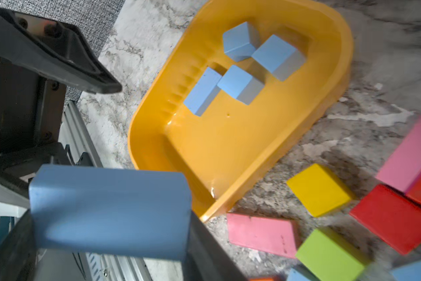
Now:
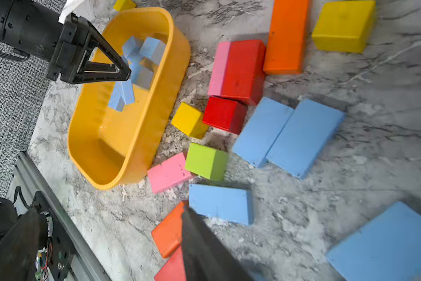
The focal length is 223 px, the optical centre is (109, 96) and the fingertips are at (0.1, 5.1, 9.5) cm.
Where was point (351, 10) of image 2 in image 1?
out of view
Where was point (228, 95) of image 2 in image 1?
[419, 199]
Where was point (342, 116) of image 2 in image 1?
out of view
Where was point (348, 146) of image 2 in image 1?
out of view
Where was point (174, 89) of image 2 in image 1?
[302, 132]
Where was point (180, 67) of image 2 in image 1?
[326, 105]
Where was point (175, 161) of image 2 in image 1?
[276, 228]
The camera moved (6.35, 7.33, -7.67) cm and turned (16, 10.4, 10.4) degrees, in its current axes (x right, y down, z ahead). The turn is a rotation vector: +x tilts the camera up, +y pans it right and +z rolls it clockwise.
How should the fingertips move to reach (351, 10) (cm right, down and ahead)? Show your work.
In image 1: out of view, so can't triangulate
Depth ≈ 18.0 cm
Right of the camera ≈ 19.7 cm
Down from the camera ≈ -6.5 cm
From the fingertips = (right, down, depth) - fingertips = (19.7, -6.5, 18.0) - (0.1, 5.1, 9.5) = (19.6, -11.6, 8.5) cm
Between the fingers? no
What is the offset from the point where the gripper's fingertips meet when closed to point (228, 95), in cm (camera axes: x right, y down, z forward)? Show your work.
In image 1: (419, 199)
Lens distortion: small
Without the rotation = (419, 199) rotated by (-16, -10.4, -10.4) degrees = (368, 199)
Disparity in x = 368 - 228 = 140 px
Pixels from centre = 368 - 109 = 259 px
Depth = (focal length · move right - pixels from centre · move ahead) / disparity = (223 · 6.35 - 259 · (-7.67)) / 140 = (1416.05 - (-1986.53)) / 140 = 3402.58 / 140 = 24.3 cm
Right of the camera = (x - centre x) · depth / focal length = (228 - 109) · 24.3 / 223 = 13.0 cm
Down from the camera = (y - centre y) · depth / focal length = (95 - 96) · 24.3 / 223 = -0.1 cm
From the fingertips = (right, down, depth) - fingertips = (13.0, -0.1, 24.3) - (0.1, 5.1, 9.5) = (12.9, -5.2, 14.8) cm
Between the fingers? no
